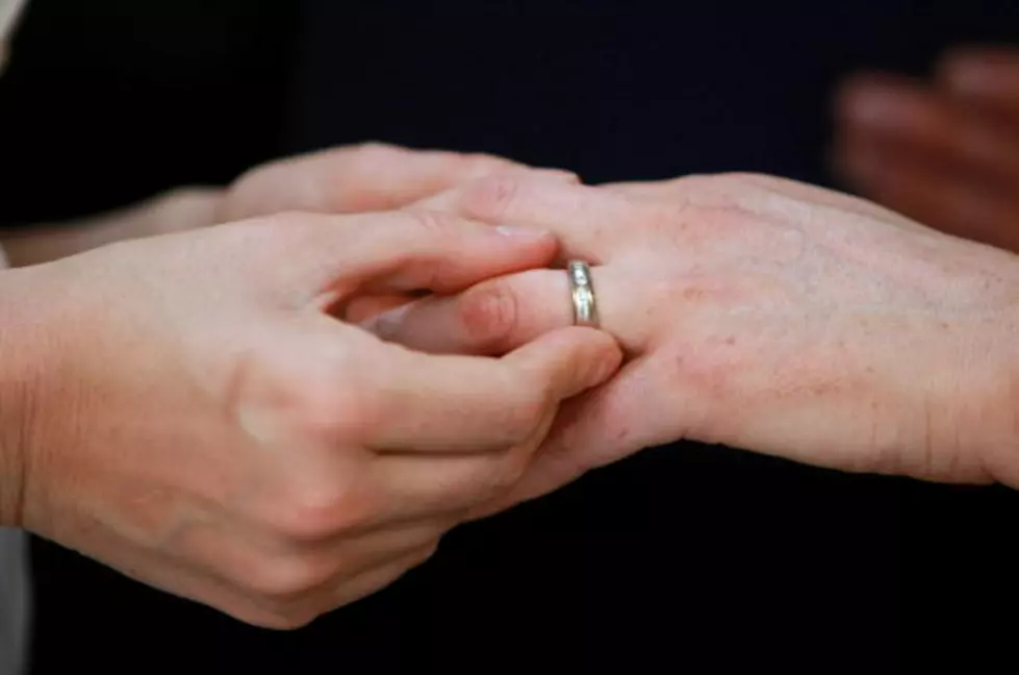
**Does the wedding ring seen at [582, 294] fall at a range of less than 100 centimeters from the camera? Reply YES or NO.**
YES

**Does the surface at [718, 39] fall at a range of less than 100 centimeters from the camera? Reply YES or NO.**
YES

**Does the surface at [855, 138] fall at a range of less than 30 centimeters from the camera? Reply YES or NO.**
NO

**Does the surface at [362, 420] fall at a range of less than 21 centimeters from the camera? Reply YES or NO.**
NO

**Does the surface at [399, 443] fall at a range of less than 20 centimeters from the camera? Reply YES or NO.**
NO

